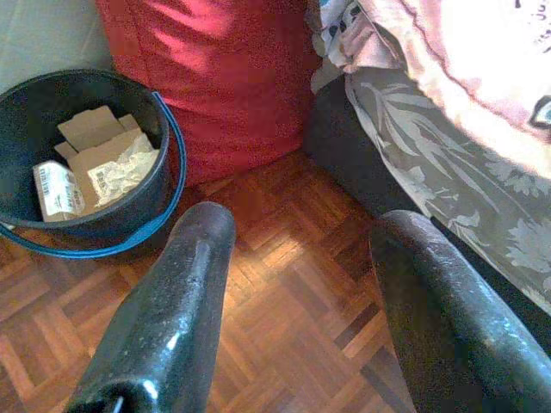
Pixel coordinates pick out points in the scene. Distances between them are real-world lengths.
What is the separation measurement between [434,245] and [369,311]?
2.386ft

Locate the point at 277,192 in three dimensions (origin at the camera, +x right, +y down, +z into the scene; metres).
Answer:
(-0.002, -0.034, 0.863)

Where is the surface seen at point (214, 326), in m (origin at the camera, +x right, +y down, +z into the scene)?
(-0.013, 0.025, 0.074)

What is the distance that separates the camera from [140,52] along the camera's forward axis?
53.8 centimetres

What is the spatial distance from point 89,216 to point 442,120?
1.756ft

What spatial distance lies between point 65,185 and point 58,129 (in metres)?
0.107

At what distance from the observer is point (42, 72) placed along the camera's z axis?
59.0 centimetres

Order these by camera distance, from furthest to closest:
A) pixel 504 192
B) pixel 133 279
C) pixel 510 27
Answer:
1. pixel 133 279
2. pixel 504 192
3. pixel 510 27

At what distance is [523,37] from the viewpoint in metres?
0.439

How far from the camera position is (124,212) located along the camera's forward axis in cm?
52.9

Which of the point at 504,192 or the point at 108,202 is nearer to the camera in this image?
the point at 504,192

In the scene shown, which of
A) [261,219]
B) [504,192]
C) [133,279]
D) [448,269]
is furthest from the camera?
[261,219]

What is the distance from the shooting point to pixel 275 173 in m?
0.885

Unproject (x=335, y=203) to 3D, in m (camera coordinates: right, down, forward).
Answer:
(0.139, -0.006, 0.863)

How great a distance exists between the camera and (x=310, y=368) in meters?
0.695

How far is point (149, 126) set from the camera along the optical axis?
0.665m

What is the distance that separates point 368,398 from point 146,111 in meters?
0.690

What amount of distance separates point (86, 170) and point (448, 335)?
30.06 inches

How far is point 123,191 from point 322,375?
1.730ft

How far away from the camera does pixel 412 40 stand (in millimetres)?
495

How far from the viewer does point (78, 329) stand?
0.685m

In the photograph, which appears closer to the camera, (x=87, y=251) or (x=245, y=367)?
(x=87, y=251)

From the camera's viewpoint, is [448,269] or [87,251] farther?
[87,251]
